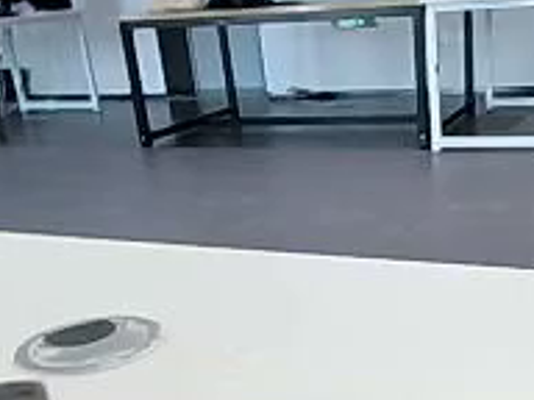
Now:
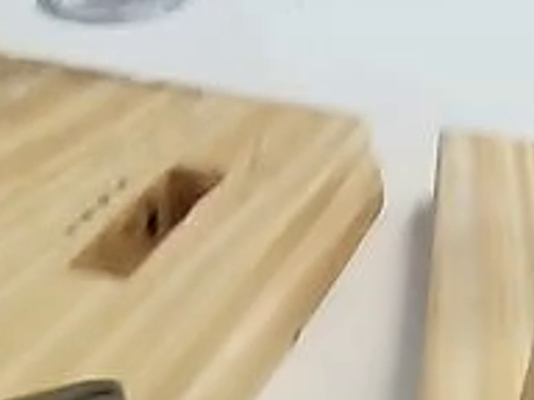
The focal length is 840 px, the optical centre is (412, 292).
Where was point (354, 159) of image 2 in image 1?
out of view
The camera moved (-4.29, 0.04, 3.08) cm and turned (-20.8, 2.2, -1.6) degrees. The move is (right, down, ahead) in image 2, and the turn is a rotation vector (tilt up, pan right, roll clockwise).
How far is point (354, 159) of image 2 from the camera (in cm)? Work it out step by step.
Same point in image 1: out of view, so can't triangulate
Depth by eye: about 18.3 cm
